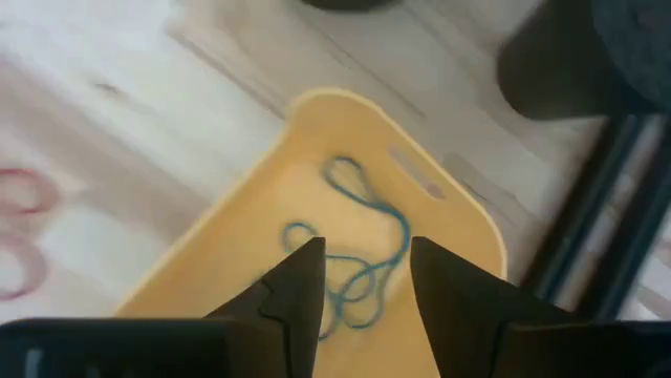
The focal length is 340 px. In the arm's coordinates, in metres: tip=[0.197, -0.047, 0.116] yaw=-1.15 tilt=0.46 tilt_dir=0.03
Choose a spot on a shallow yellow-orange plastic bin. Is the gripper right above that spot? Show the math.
Shallow yellow-orange plastic bin: pixel (229, 248)
Spot straight below the gripper: (317, 231)
Error right in the picture: about -0.060 m
Error up in the picture: about -0.011 m
Picture right, in the arm's axes = (cos(yaw), sin(yaw)) = (cos(-1.15), sin(-1.15)) = (0.408, -0.913)
Picture up, in the arm's axes = (-sin(yaw), cos(yaw)) = (0.913, 0.408)
Move = error right * picture right + error up * picture up = -0.060 * (0.408, -0.913) + (-0.011) * (0.913, 0.408) = (-0.035, 0.050) m
Target = tip + move = (0.197, -0.047) + (-0.035, 0.050) = (0.162, 0.003) m
Length of the move = sqrt((-0.035)^2 + 0.050^2) = 0.061 m
Lined up (within 0.02 m)? 0.061 >= 0.02, so no
